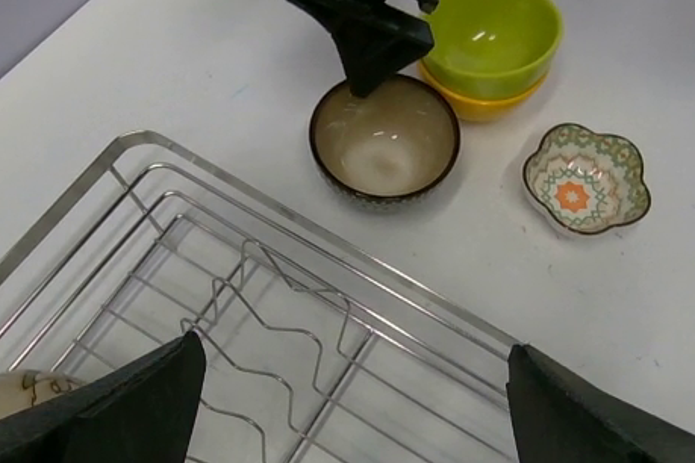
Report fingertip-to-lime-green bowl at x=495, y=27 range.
42.8cm.
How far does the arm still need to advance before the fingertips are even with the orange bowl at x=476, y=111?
32.6cm.
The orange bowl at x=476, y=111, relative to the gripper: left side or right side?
Right.
